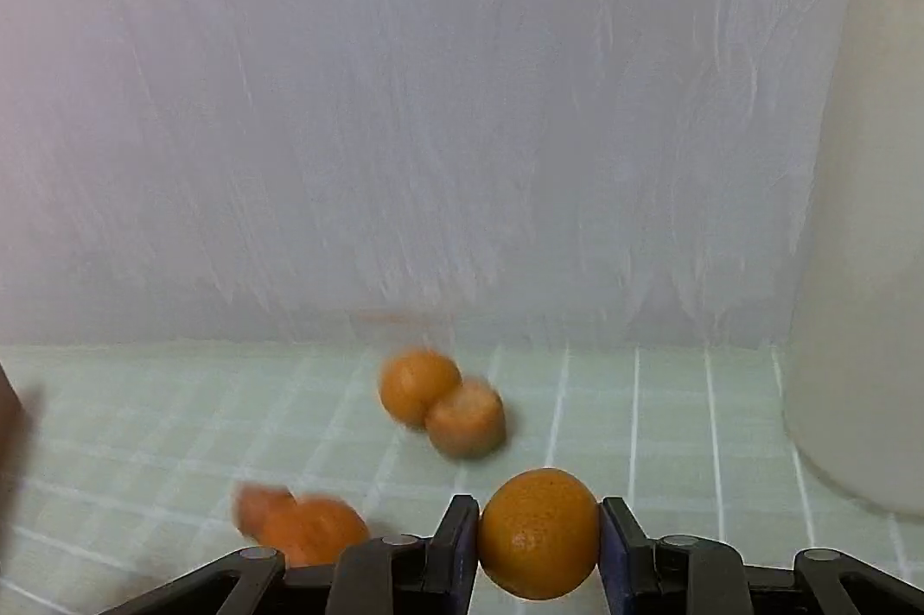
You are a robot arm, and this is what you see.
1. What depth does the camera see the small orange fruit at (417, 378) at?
About 292mm
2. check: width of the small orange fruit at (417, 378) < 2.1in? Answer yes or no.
Yes
